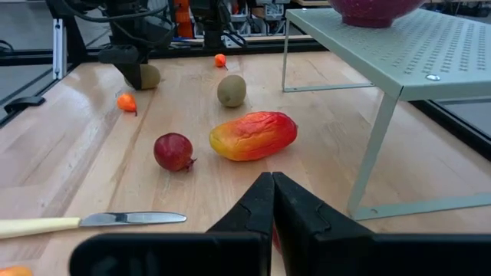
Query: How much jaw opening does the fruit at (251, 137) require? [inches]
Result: about 2.4 inches
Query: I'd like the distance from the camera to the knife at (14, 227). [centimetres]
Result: about 24.8 centimetres
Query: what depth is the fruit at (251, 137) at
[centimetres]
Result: about 31.8 centimetres
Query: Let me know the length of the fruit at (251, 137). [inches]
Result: about 4.5 inches
